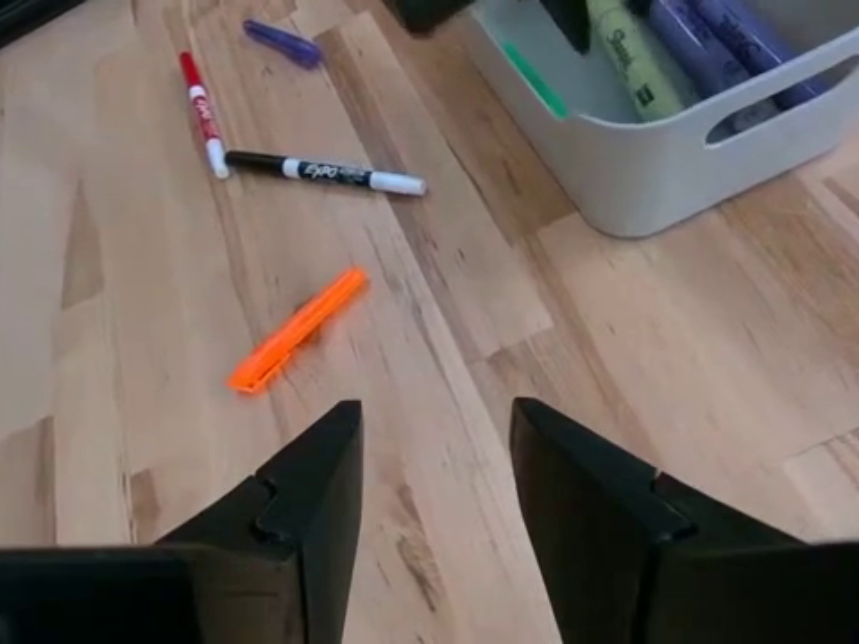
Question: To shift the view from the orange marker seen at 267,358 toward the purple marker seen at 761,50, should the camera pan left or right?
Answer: right

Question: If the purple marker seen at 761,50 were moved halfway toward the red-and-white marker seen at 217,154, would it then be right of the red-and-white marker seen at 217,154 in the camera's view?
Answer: yes

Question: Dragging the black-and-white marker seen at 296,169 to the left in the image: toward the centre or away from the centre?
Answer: away from the centre

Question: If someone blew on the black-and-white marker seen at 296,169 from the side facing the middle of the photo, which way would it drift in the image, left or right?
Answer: left

